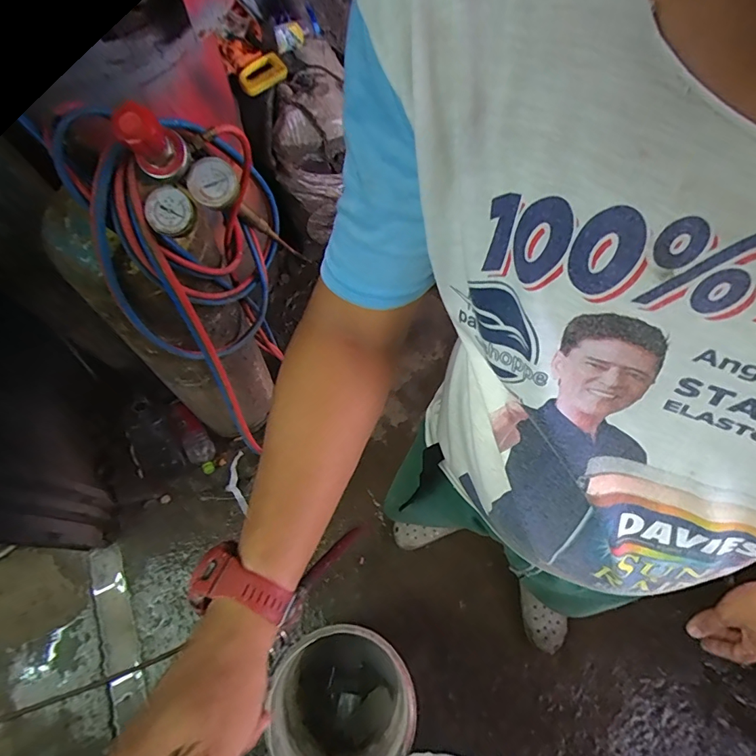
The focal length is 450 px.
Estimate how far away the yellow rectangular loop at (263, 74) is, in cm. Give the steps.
Endpoints: (240, 87), (283, 61)
Real size ≈ 13.3 cm
Size in the image = √((283 - 240)² + (87 - 61)²) = 50 px
Depth = focal length × real size / size in the image = 450 × 13.3 / 50 = 119.7 cm
